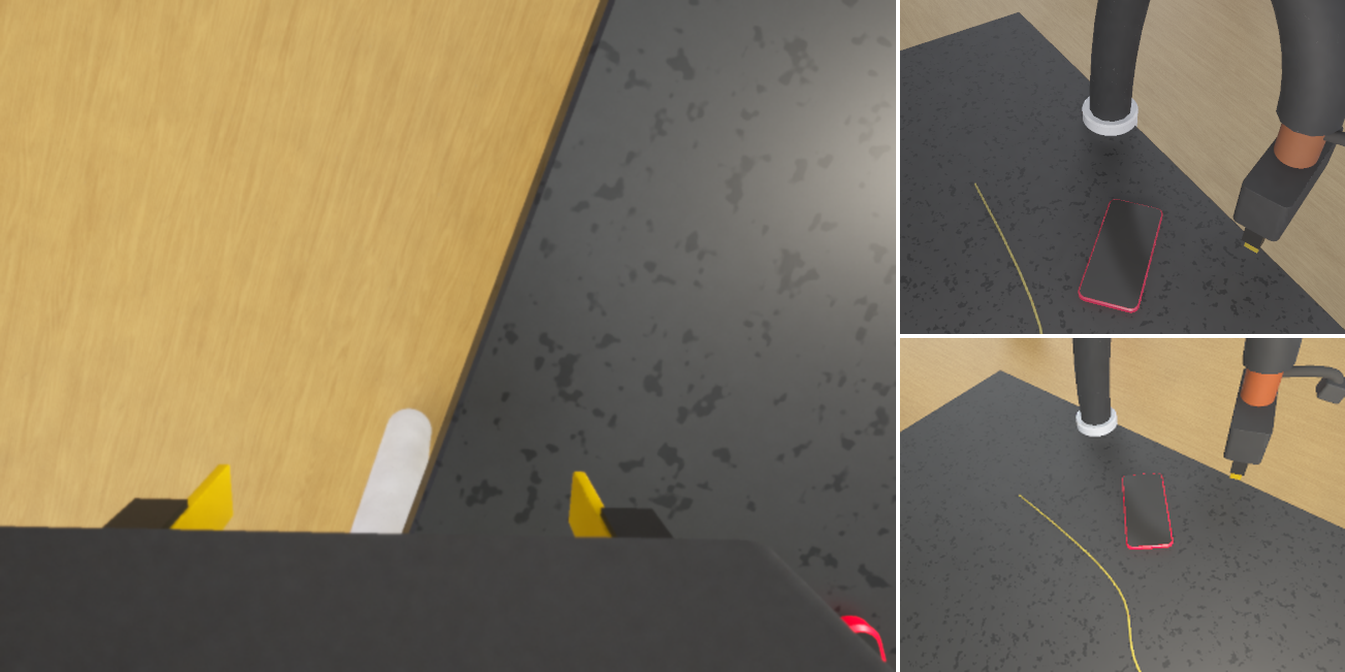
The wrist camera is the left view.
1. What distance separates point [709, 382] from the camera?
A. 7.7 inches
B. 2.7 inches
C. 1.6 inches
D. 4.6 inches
A
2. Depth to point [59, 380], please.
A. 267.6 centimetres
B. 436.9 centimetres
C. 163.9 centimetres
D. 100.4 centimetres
D
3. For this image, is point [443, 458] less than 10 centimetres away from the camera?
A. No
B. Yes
A
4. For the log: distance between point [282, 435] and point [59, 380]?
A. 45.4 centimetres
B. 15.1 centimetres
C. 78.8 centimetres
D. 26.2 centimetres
A
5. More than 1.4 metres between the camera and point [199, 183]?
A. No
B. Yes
A
